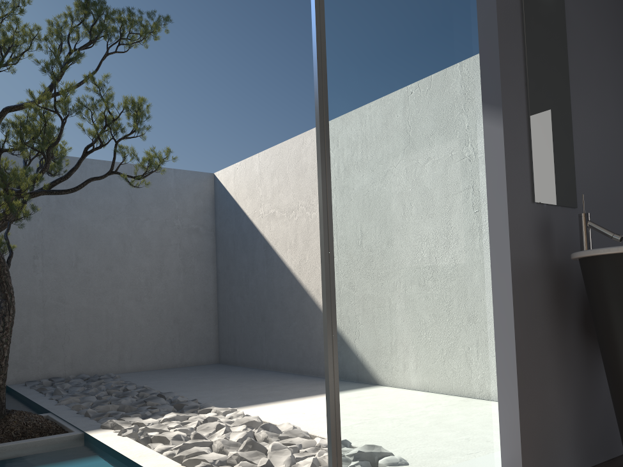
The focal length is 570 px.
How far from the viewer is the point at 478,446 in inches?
89.6

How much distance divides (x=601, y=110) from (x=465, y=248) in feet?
4.09

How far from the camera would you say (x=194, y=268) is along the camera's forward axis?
796 cm

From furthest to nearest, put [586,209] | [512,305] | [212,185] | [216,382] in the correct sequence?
1. [212,185]
2. [216,382]
3. [586,209]
4. [512,305]

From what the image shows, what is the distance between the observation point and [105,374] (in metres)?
7.05

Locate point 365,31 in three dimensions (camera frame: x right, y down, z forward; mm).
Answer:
(200, -749, 2158)

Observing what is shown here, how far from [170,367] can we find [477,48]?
623 centimetres

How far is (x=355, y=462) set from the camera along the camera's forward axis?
189cm

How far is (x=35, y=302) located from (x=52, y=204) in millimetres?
1211

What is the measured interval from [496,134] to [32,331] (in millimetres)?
6056

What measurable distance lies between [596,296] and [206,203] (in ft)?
21.5

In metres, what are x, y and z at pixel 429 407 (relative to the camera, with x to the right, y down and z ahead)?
(0.45, 0.67, 2.13)

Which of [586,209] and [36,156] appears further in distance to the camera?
[36,156]

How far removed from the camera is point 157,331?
24.7ft

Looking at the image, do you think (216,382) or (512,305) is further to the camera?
(216,382)

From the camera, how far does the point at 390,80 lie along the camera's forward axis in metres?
2.21

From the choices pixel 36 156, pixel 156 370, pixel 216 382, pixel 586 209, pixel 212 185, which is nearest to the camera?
pixel 586 209

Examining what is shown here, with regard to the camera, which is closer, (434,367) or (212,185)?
(434,367)

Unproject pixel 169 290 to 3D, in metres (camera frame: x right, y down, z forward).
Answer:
(-1.94, 0.79, 7.69)

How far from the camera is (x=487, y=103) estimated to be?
8.18 ft

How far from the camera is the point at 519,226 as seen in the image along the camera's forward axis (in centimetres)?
241

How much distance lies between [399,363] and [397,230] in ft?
1.62

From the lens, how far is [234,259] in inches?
305
